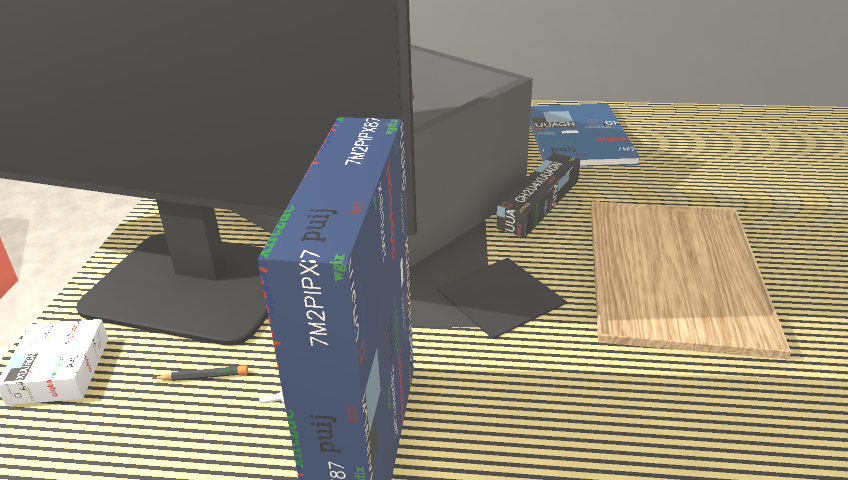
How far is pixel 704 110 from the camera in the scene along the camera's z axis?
123.1 centimetres

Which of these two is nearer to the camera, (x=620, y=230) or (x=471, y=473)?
(x=471, y=473)

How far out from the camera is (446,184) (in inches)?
33.71

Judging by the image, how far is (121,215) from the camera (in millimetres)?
2621

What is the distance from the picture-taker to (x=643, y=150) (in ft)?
3.640

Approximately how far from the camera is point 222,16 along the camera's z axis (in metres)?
0.633

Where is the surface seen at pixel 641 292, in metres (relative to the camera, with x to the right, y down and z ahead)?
(0.246, 0.059, 0.807)

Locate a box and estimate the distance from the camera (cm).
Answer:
(53, 362), 69.6 cm

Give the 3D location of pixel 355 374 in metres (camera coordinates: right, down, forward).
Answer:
(-0.043, 0.085, 0.449)

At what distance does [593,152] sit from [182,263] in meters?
0.615

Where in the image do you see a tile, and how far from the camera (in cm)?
[501,297], 80.6 cm

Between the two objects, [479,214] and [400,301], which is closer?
[400,301]

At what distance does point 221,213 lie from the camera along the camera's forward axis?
0.981 metres

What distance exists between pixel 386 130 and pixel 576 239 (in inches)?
16.93

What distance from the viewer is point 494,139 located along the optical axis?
2.944ft

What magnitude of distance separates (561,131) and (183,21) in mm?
665

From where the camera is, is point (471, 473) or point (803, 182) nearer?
point (471, 473)

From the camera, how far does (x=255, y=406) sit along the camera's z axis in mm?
680

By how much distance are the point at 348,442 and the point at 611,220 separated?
564 mm
